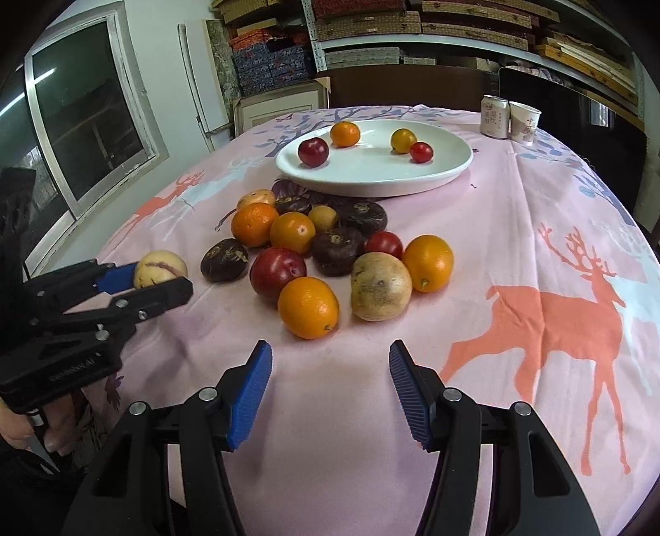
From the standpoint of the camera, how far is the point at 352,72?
38.37 inches

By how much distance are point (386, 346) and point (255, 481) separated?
10.4cm

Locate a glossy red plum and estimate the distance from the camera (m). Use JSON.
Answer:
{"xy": [277, 272], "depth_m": 0.159}

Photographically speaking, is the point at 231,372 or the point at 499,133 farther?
the point at 499,133

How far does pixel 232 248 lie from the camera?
0.201 meters

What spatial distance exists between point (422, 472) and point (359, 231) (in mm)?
174

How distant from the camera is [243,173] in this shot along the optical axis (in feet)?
1.207

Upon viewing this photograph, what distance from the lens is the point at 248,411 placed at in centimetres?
7.9

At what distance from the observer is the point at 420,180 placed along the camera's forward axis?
0.683 ft

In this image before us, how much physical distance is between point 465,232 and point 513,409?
0.577 ft

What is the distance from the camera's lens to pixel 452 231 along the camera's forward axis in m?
0.206

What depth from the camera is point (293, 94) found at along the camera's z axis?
3.641 feet

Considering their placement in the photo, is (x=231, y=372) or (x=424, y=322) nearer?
(x=231, y=372)

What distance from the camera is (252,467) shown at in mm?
96

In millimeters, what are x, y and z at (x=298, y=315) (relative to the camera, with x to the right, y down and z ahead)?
(-19, 19, 138)

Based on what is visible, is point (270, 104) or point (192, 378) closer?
point (192, 378)

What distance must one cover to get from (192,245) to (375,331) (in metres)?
0.225

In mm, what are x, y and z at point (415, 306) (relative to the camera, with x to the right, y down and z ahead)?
(54, 16, 158)
